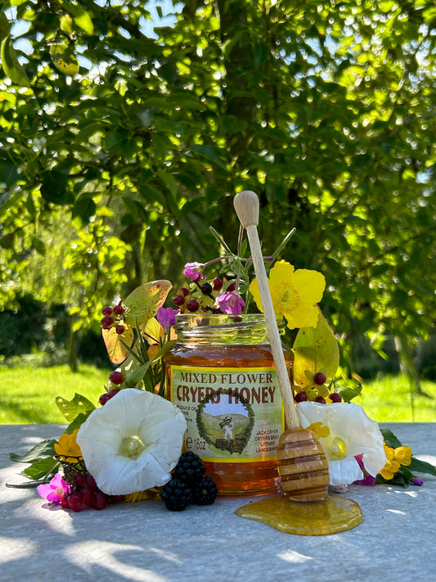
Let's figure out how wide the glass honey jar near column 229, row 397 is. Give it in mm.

67

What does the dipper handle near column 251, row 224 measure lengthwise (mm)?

139

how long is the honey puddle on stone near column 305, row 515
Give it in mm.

71

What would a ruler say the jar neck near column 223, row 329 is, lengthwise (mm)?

64

